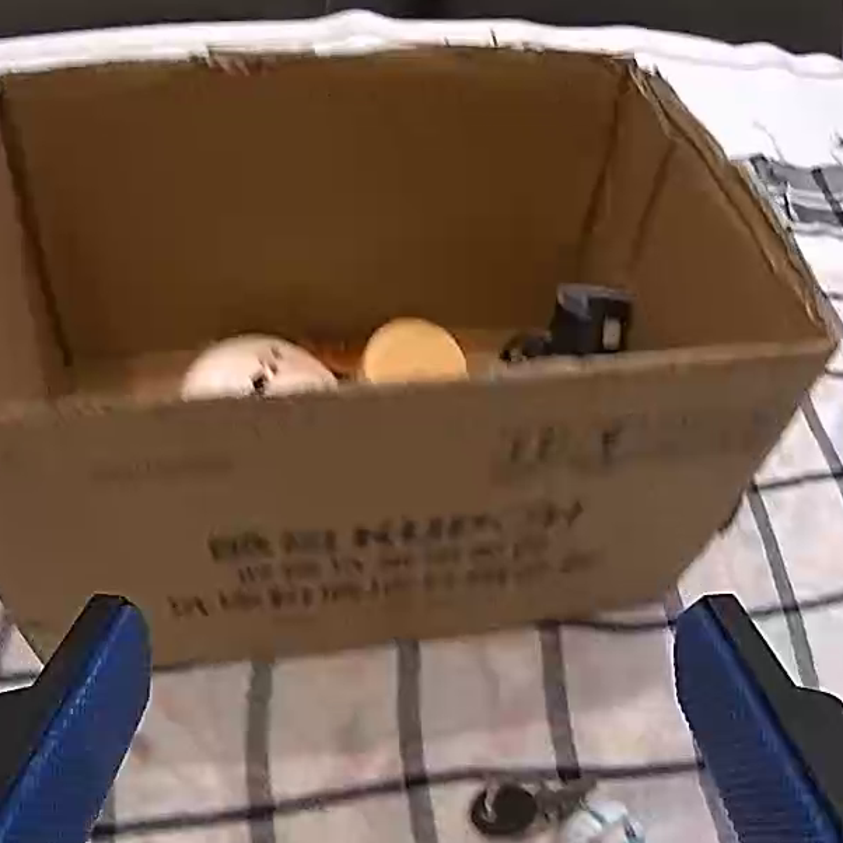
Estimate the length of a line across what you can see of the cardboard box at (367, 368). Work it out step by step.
True size: about 19.6 cm
Edge pixels: (337, 54), (394, 635)
Apparent size = sqrt((394 - 337)^2 + (635 - 54)^2) = 584 px
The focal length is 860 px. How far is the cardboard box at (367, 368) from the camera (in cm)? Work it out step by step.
Distance from the camera = focal length * true size / apparent size = 860 * 19.6 / 584 = 28.9 cm
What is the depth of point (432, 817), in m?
0.259
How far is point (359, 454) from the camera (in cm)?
19.6
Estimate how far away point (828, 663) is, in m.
0.305
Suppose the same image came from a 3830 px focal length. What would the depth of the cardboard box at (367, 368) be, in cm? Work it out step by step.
Distance from the camera = focal length * true size / apparent size = 3830 * 19.6 / 584 = 128.5 cm
